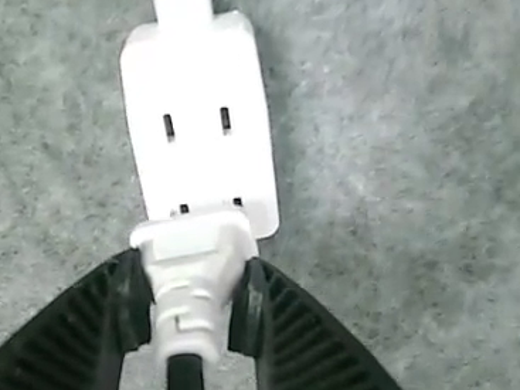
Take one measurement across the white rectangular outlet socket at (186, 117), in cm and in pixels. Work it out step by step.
True size ≈ 3.2 cm
Opposite edges: (129, 126), (267, 106)
Size in the image = sqrt((267 - 129)^2 + (126 - 106)^2) = 139 px
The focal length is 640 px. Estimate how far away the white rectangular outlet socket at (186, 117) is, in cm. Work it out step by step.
Depth = focal length * true size / size in the image = 640 * 3.2 / 139 = 14.7 cm
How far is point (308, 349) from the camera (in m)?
0.104
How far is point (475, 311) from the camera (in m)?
0.202
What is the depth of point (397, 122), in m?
0.179
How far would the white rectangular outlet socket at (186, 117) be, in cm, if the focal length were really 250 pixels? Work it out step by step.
Depth = focal length * true size / size in the image = 250 * 3.2 / 139 = 5.8 cm
